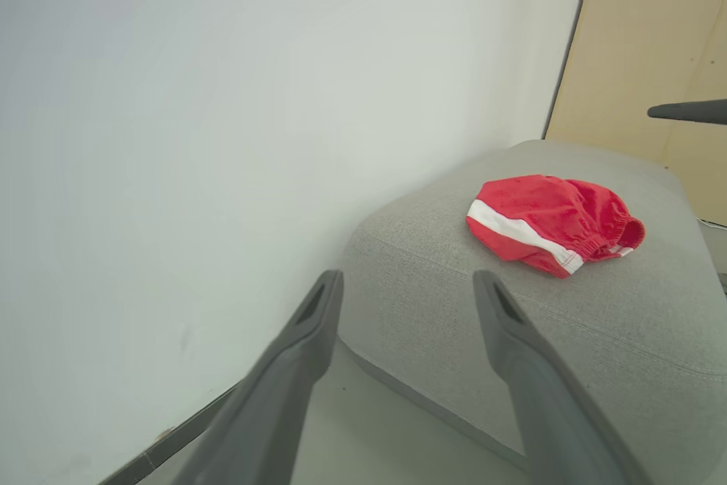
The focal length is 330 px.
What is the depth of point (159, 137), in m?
0.338
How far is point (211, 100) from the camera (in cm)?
36.7
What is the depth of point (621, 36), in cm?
134.1
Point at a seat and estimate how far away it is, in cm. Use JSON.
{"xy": [590, 324], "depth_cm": 36.4}
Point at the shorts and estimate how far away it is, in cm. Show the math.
Location: (557, 221)
Edges: (476, 199), (635, 249)
Size in the image = √((635 - 476)² + (249 - 199)²) = 167 px
Real size ≈ 22.2 cm
Depth = focal length · real size / size in the image = 330 · 22.2 / 167 = 43.9 cm
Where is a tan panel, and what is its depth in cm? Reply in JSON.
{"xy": [657, 54], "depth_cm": 130.7}
